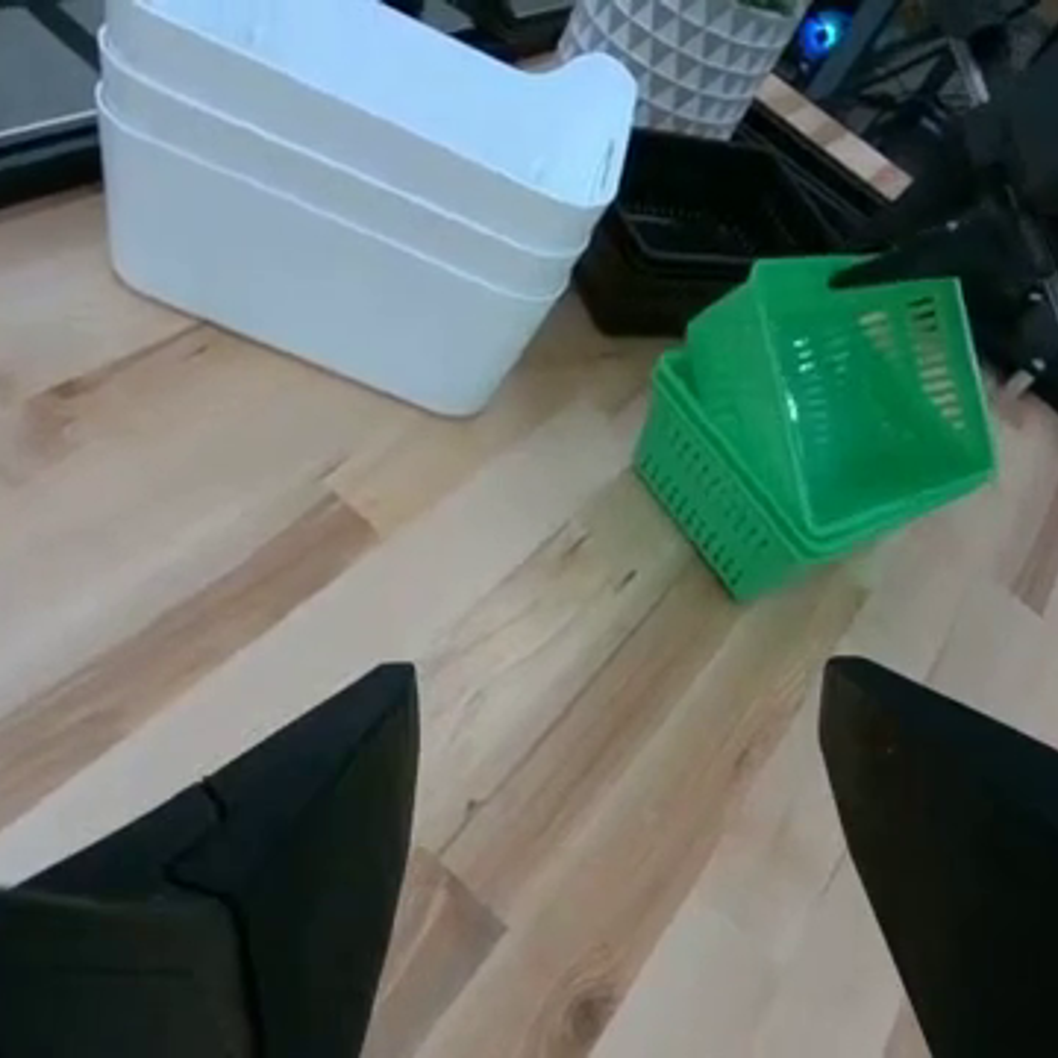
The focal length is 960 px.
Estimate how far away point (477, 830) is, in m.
0.33
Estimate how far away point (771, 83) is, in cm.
83.2
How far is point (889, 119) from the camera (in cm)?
272.3
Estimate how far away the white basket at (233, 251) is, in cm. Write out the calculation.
Physical size: about 17.6 cm
Edge pixels: (107, 185), (511, 369)
Size in the image = sqrt((511 - 107)^2 + (369 - 185)^2) = 444 px
Depth = focal length * physical size / size in the image = 960 * 17.6 / 444 = 38.1 cm
